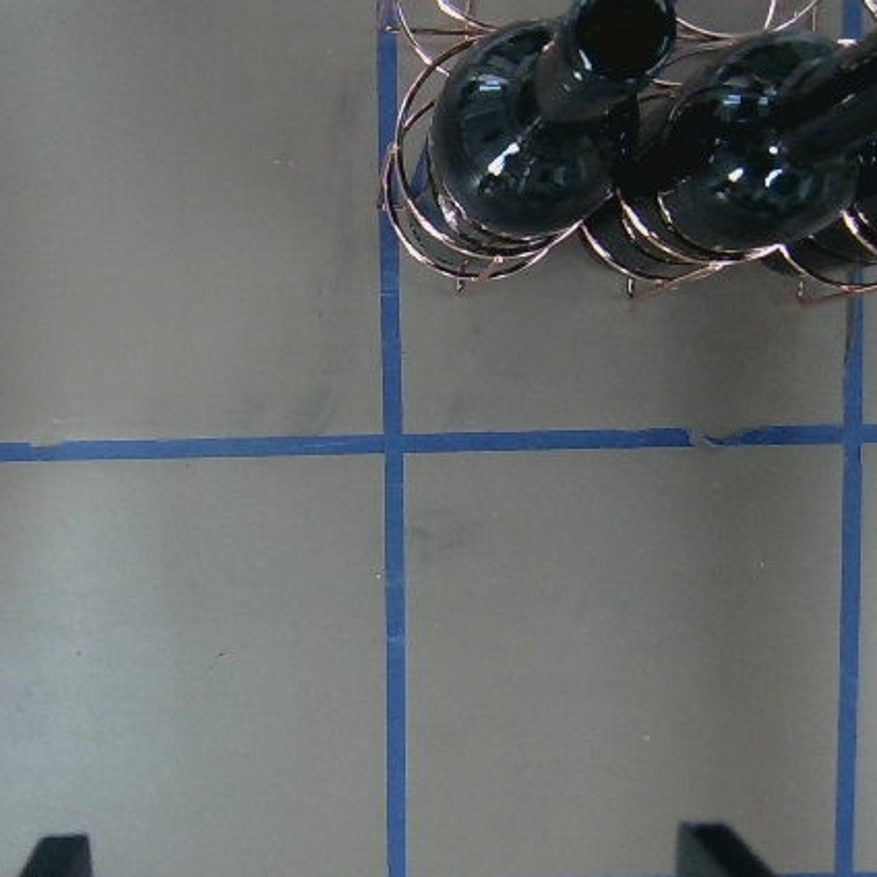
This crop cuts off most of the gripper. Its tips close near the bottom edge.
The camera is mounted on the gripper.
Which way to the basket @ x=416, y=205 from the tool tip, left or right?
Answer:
The basket @ x=416, y=205? right.
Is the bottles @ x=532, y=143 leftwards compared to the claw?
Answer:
no
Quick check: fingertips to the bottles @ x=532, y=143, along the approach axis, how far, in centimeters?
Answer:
That'd be 16.2 centimeters.
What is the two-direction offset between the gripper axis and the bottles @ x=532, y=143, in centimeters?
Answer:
Go 6.0 centimeters right and 15.8 centimeters up.
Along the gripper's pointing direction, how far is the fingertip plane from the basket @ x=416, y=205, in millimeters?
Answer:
The basket @ x=416, y=205: 265 millimeters.
